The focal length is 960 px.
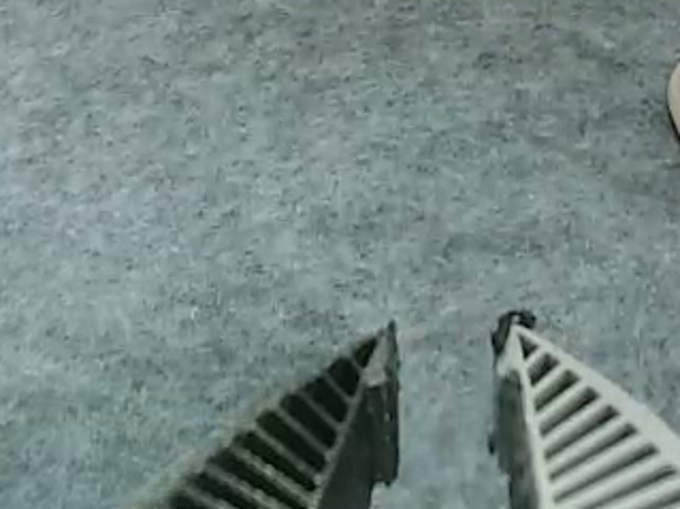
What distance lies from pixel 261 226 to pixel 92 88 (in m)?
0.069

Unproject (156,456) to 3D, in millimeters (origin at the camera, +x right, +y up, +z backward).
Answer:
(-35, -39, -194)

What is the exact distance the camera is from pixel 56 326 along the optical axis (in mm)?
215

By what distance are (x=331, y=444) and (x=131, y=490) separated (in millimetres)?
91

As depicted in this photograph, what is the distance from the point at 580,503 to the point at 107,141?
0.592 feet

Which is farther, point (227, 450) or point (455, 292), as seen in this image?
point (455, 292)

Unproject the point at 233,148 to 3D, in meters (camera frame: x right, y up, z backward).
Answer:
(-0.026, 0.026, -0.238)

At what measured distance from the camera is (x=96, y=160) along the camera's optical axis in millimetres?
242

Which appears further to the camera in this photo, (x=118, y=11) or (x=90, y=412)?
(x=118, y=11)

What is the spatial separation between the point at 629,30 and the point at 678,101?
1.32 inches

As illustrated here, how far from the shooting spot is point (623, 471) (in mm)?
95

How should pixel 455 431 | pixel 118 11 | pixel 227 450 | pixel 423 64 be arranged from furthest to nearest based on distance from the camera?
pixel 118 11, pixel 423 64, pixel 455 431, pixel 227 450

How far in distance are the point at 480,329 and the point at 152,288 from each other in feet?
0.240

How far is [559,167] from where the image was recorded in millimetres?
221

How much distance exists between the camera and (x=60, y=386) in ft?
0.677

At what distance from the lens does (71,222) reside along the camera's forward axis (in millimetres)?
232

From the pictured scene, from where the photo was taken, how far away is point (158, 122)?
0.247m

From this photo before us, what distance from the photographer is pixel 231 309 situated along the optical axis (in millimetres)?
211

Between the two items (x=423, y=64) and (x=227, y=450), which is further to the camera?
(x=423, y=64)

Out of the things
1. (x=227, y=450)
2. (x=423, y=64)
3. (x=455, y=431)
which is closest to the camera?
(x=227, y=450)

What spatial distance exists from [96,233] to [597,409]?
0.152 m

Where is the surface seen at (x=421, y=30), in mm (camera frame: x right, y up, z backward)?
(22, 60, -254)

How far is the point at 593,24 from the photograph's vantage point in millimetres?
245
